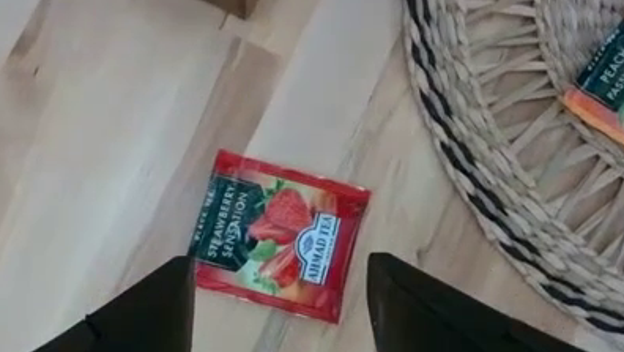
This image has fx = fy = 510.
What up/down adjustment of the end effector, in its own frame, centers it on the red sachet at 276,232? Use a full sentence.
The TCP, moving up or down in the gripper's frame to center on the red sachet at 276,232, needs to go 4.6 centimeters down.
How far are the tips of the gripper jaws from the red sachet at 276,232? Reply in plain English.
Straight-line range from the fingertips to the red sachet at 276,232: 13.3 centimeters.
